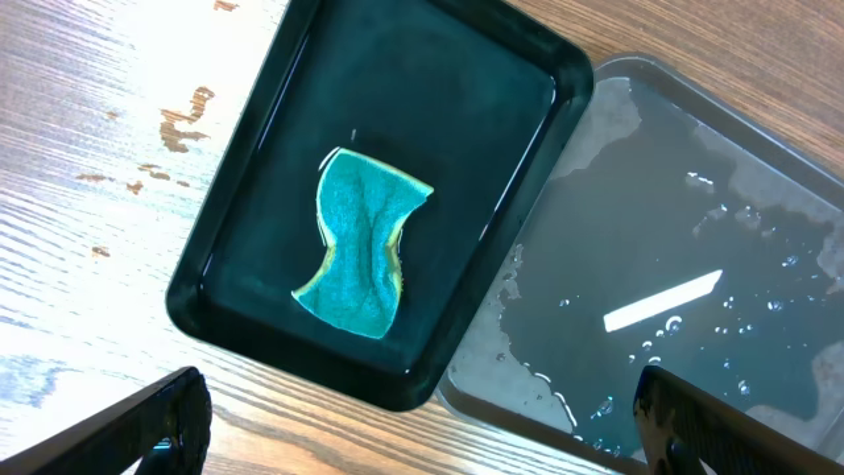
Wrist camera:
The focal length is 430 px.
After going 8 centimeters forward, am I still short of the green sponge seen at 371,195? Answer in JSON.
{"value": true}
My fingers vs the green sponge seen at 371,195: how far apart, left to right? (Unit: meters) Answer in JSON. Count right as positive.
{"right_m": -0.033}
